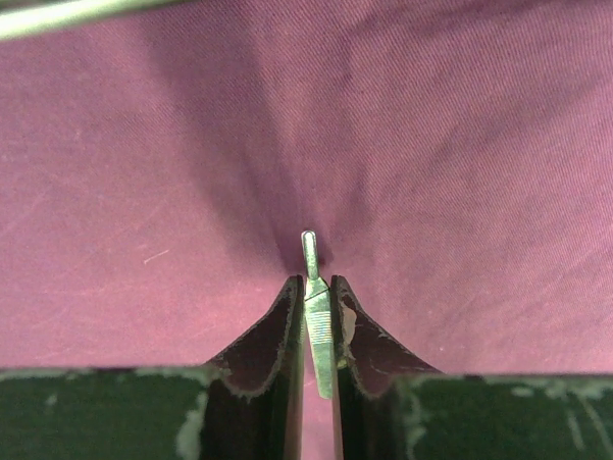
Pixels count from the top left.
From where the picture was taken, the spot at pixel 117,98 is about 0.11 m away.
A straight line from the spot at pixel 316,38 to the spot at pixel 117,98 would be 0.05 m long.
In camera coordinates, the spot at pixel 612,184 has a depth of 0.14 m.
Along the camera's viewing axis, the spot at pixel 316,38 is 0.10 m out.
From the lens, the spot at pixel 417,319 is about 0.18 m away.
